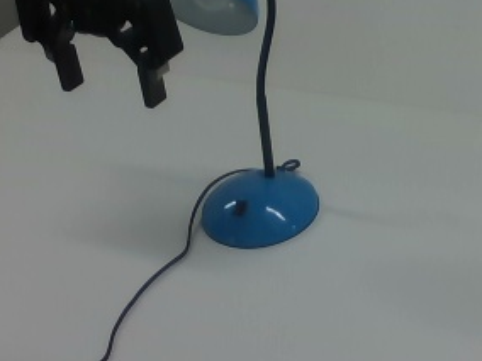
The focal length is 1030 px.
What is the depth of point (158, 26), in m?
0.799
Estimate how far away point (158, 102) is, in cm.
84.1
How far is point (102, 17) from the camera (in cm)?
81.0
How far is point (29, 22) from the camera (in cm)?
86.5
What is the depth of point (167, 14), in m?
0.806
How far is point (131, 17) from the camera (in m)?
0.835
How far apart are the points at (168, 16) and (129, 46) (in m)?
0.041
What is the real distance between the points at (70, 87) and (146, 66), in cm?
10.6
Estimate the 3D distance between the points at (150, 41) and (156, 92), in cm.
5.1
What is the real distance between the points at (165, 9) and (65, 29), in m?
0.105
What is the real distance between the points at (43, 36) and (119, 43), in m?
0.097
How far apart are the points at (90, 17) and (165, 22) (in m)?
0.061
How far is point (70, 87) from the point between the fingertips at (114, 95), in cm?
4.4
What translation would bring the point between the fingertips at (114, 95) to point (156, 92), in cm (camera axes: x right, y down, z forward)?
4.2, -0.1, -3.9
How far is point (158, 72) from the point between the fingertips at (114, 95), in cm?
6.1
